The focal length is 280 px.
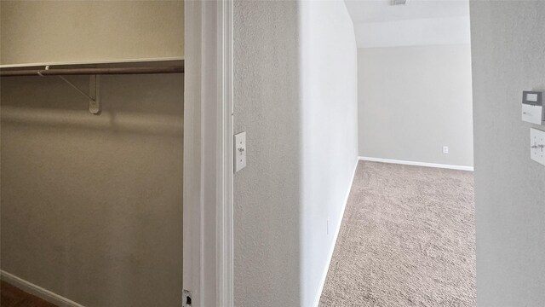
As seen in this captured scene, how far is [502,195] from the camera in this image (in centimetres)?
109

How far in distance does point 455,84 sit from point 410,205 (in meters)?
3.08

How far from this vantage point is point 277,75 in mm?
1102

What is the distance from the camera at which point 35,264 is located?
1943mm

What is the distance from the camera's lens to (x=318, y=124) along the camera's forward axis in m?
1.86

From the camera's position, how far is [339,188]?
3018mm

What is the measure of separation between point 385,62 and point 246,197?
580cm

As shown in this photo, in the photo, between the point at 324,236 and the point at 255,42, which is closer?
the point at 255,42

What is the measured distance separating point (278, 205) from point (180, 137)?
25.2 inches

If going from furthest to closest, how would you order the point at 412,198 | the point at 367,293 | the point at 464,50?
the point at 464,50 > the point at 412,198 > the point at 367,293

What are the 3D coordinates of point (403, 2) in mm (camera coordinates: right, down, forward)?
(1723, -1982, 3732)

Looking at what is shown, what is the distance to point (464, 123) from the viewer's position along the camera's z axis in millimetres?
5340

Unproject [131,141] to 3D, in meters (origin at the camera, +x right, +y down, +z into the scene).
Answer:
(-0.78, -0.06, 1.57)

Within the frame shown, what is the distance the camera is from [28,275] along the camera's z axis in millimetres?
1973

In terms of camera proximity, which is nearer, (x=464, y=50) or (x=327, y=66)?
(x=327, y=66)

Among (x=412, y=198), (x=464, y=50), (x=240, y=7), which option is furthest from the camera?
(x=464, y=50)

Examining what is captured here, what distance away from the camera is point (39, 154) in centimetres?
185

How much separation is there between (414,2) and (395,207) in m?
2.71

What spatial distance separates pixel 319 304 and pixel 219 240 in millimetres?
1503

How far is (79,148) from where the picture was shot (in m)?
1.72

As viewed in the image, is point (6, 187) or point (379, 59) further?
point (379, 59)

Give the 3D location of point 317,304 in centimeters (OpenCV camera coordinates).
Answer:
(30, 99, 187)

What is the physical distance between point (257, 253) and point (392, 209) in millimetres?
2929
